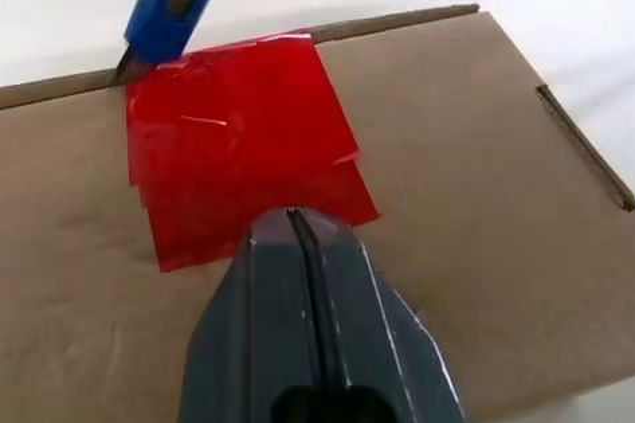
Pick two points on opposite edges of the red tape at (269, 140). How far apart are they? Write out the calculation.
Actual size ≈ 5.0 cm
Endpoints: (129, 175), (346, 121)
Size in pixels = √((346 - 129)² + (175 - 121)²) = 224 px
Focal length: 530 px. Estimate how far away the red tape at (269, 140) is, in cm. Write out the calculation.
Distance from the camera = focal length · actual size / size in pixels = 530 · 5.0 / 224 = 11.8 cm
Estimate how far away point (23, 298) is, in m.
0.10
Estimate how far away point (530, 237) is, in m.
0.11
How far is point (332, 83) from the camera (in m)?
0.13
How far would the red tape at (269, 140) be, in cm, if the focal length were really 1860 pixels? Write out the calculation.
Distance from the camera = focal length · actual size / size in pixels = 1860 · 5.0 / 224 = 41.5 cm
